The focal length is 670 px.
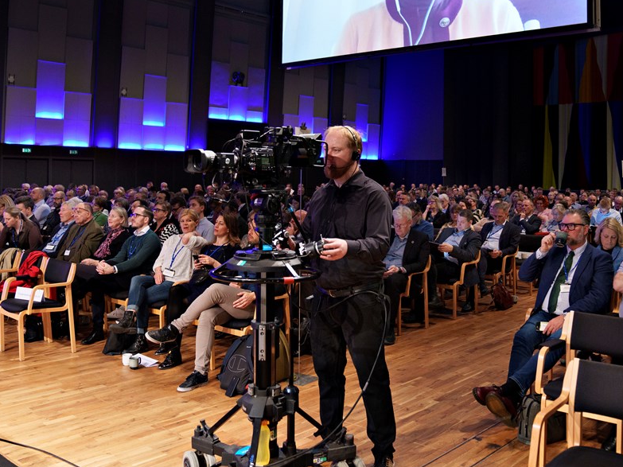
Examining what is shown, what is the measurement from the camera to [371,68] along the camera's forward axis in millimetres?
21320

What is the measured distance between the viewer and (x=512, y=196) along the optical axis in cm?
1356

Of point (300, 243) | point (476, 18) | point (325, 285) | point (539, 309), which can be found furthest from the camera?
point (476, 18)

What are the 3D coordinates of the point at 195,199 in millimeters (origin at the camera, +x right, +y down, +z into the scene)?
(-1246, -368, 7219)

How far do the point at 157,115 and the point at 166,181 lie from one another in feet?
5.21

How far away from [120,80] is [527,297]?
36.4 ft

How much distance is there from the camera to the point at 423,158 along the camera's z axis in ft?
70.5

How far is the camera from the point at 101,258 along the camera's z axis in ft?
19.4

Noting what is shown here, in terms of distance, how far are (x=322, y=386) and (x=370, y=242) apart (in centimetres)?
73

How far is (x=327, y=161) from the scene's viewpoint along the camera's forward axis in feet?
8.92

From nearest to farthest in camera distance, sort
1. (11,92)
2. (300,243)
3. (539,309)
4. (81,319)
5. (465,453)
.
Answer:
1. (300,243)
2. (465,453)
3. (539,309)
4. (81,319)
5. (11,92)

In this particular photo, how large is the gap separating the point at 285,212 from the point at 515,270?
19.8ft

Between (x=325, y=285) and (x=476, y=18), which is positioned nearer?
(x=325, y=285)

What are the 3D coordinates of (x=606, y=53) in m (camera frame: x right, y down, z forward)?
(8.17, -4.98, 18.19)

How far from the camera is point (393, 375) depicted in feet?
15.4

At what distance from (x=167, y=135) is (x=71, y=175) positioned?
8.21ft

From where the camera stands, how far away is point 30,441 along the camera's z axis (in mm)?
3532

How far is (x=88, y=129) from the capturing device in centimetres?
1504

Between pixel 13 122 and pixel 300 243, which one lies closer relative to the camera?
pixel 300 243

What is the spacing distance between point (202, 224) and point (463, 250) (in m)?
2.54

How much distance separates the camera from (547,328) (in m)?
3.76

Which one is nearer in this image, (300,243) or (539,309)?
(300,243)

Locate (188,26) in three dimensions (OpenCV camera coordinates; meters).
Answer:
(-2.98, -5.00, 16.24)
